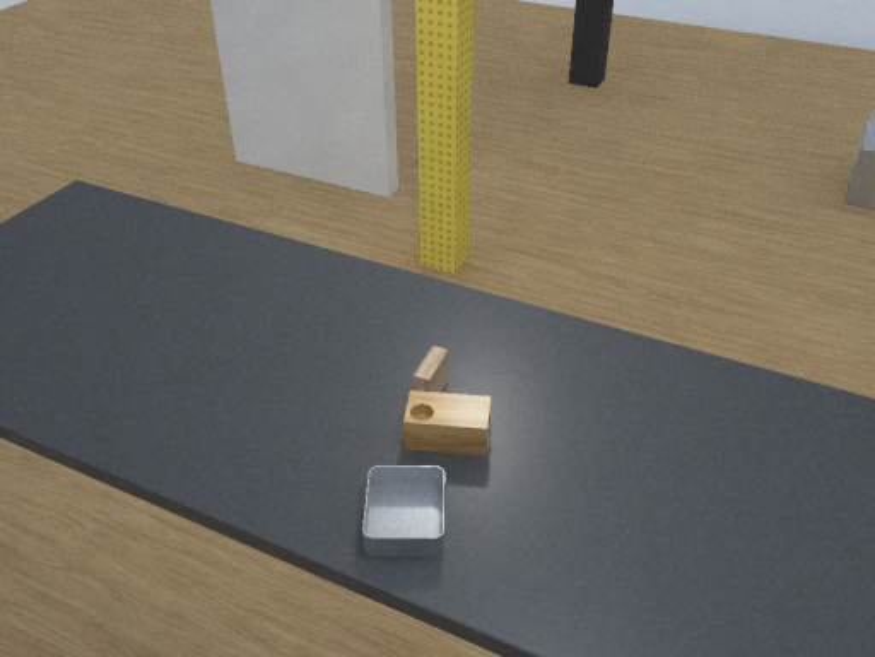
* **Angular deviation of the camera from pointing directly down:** 53 deg
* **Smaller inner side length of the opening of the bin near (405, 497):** 87 mm
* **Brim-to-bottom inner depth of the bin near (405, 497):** 30 mm
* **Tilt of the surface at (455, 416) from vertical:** 89 deg
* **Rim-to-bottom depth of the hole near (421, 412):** 17 mm
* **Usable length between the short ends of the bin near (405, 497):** 104 mm
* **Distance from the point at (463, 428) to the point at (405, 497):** 109 mm
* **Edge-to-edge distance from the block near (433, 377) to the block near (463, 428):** 13 mm
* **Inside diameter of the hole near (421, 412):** 30 mm
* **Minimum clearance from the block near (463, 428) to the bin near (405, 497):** 54 mm
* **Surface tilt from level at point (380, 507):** 1 deg
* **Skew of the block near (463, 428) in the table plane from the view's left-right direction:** 7 deg
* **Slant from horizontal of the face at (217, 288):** 0 deg
